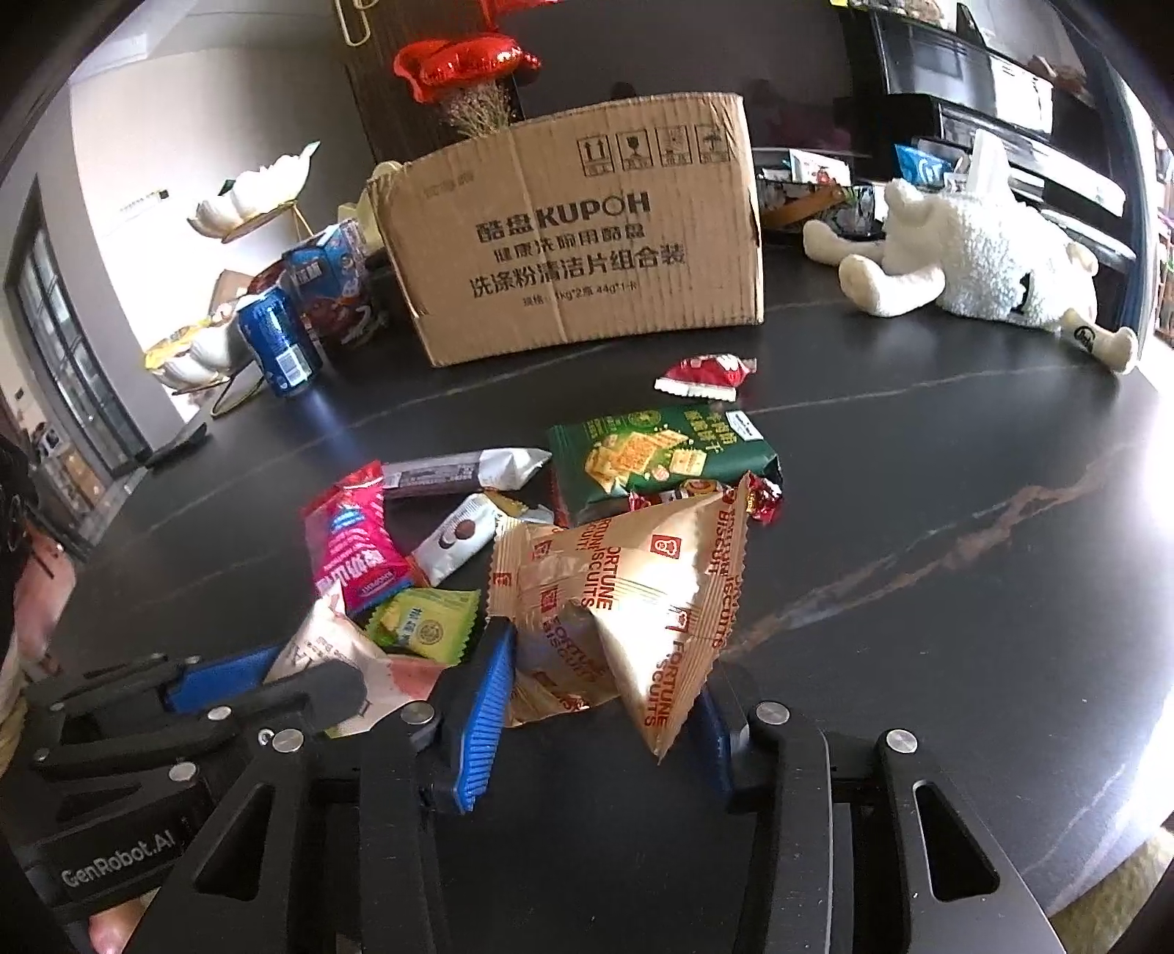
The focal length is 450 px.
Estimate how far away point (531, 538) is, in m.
0.131
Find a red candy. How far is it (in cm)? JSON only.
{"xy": [704, 370], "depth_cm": 19.2}
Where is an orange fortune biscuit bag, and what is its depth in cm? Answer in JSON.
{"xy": [646, 588], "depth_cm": 9.6}
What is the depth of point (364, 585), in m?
0.164
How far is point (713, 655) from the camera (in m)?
0.089
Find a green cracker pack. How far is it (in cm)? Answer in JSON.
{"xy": [653, 456], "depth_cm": 17.1}
